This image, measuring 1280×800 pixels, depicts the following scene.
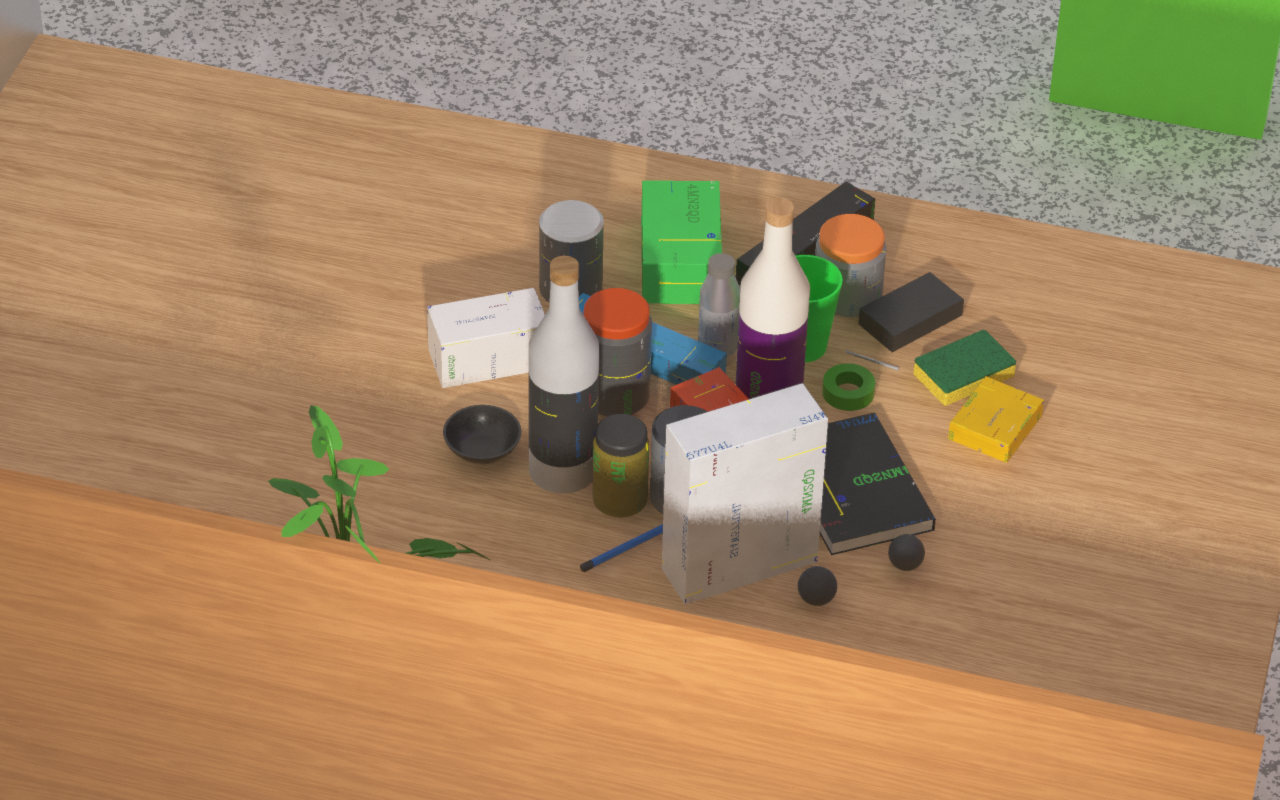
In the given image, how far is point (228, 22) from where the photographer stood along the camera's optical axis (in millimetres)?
5785

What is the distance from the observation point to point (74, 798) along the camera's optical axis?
3950mm

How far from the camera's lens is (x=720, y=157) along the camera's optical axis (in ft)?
18.258

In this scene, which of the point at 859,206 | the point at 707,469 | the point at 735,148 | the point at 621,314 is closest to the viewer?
the point at 707,469

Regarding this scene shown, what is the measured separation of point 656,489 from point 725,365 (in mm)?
235

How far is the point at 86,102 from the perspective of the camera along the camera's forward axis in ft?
14.918

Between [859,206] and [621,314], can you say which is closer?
[621,314]

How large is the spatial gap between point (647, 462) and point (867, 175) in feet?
5.335

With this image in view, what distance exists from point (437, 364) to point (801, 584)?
534 mm

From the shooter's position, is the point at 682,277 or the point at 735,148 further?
the point at 735,148

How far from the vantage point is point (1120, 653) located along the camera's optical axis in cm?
390.4

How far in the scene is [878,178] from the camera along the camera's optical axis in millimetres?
5536

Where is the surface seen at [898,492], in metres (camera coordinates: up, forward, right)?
(-0.102, 4.047, 0.284)

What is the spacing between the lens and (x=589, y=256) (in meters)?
4.234

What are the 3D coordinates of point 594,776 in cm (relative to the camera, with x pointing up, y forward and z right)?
(-37.7, 369.4, -4.6)

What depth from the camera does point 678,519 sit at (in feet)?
12.740

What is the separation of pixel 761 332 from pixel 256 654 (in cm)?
69.8

